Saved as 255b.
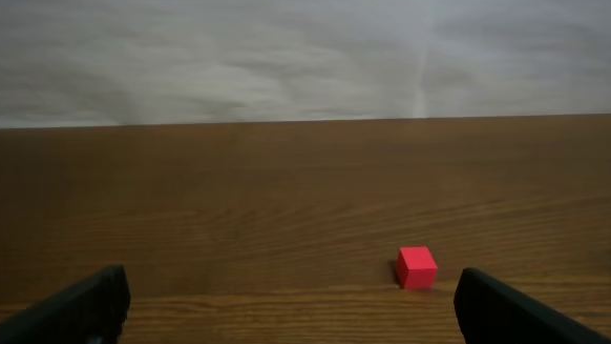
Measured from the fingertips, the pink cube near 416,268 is 0.236 m away.
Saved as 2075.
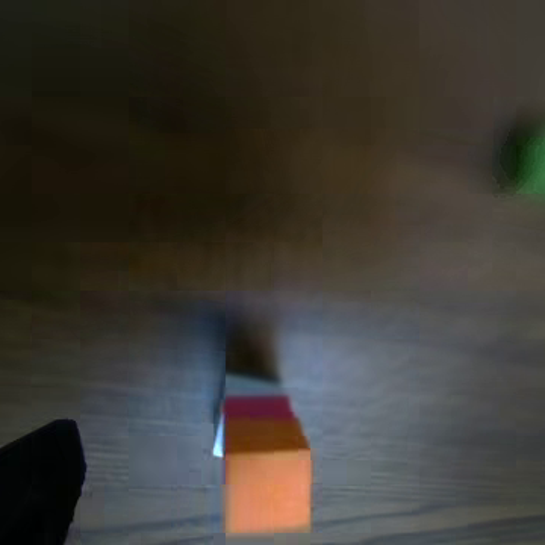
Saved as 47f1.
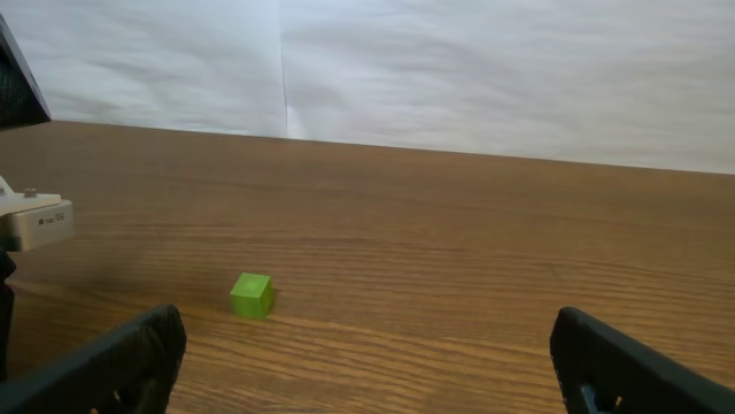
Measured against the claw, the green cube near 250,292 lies left.
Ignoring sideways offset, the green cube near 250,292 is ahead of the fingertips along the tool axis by 0.163 m.
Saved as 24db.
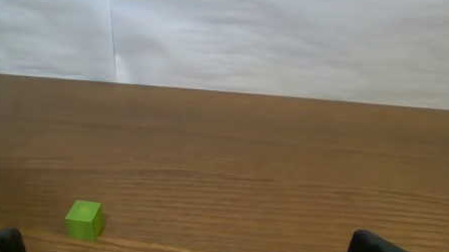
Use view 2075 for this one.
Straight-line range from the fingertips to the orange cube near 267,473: 0.050 m.
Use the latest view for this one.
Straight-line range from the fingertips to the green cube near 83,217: 0.230 m.
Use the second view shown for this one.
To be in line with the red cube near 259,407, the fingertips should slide 0.024 m to the left.
